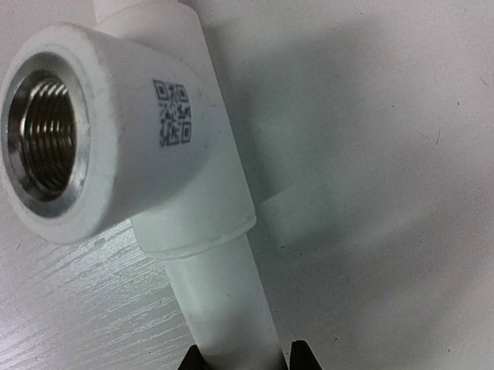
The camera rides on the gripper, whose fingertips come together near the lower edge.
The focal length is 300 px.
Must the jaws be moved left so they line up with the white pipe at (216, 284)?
Yes.

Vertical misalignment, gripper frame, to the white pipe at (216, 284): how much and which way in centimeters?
Up by 3.6 cm.

